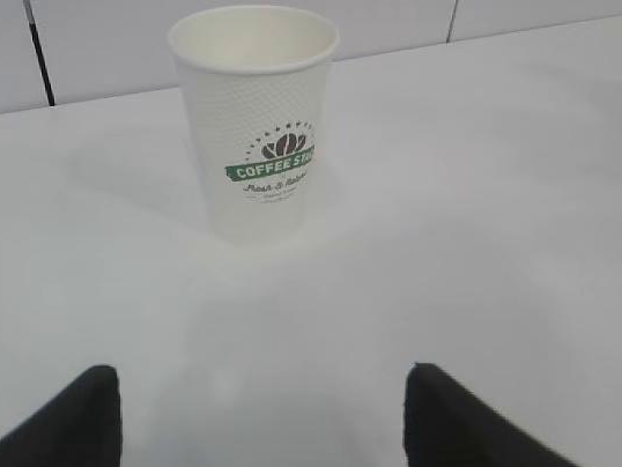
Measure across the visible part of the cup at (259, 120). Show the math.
True size: about 7.1 cm
Edges: (191, 136), (322, 106)
Apparent size = sqrt((322 - 191)^2 + (136 - 106)^2) = 134 px
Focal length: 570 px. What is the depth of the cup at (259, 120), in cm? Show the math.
Depth = focal length * true size / apparent size = 570 * 7.1 / 134 = 30.2 cm
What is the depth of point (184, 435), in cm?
24.7
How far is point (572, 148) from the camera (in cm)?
43.3
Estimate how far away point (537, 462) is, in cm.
7.8
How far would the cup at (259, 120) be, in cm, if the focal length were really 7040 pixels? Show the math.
Depth = focal length * true size / apparent size = 7040 * 7.1 / 134 = 373.0 cm
